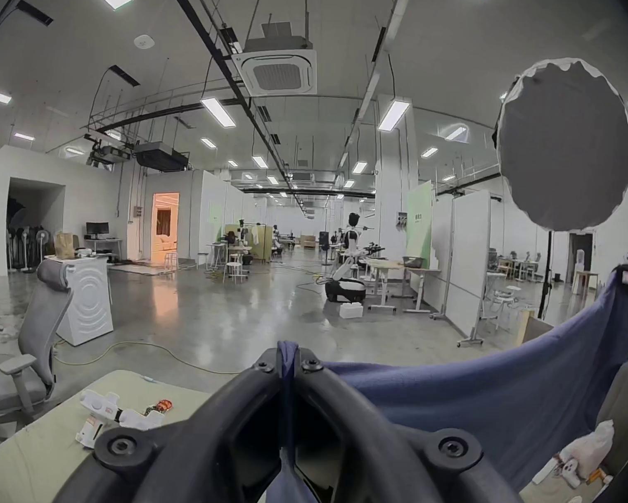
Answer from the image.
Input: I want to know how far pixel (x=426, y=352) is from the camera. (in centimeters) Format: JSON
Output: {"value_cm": 221.0}
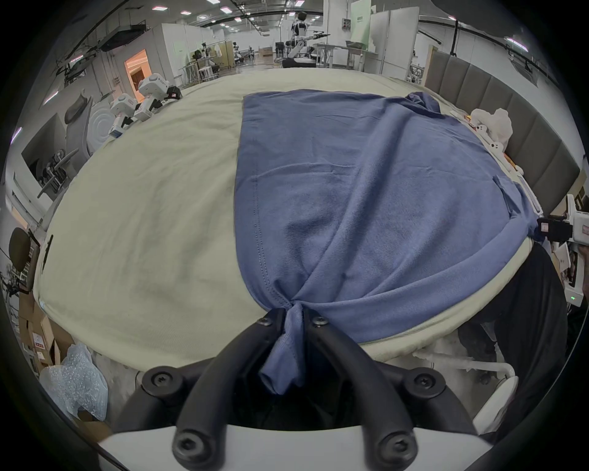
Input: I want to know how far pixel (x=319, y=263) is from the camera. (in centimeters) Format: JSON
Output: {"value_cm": 11.9}
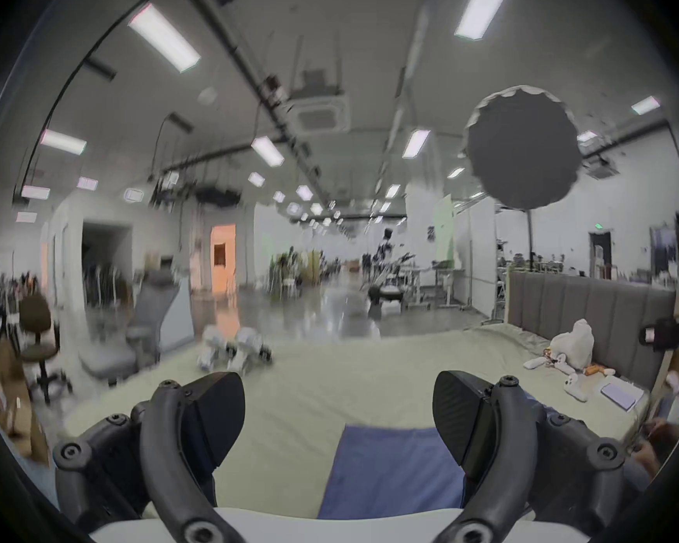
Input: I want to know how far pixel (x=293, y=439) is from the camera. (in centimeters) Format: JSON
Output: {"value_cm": 46.7}
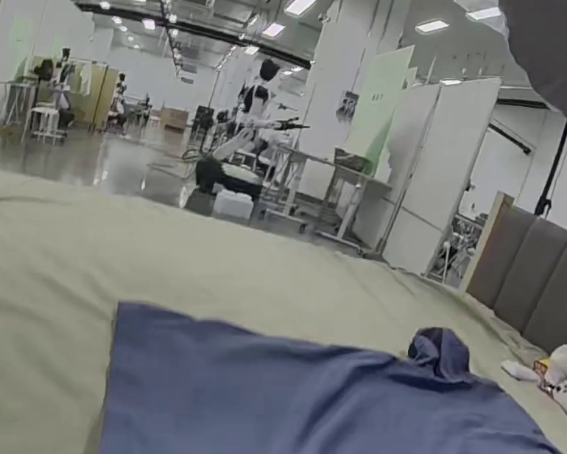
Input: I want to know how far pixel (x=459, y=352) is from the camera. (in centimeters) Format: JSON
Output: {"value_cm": 65.2}
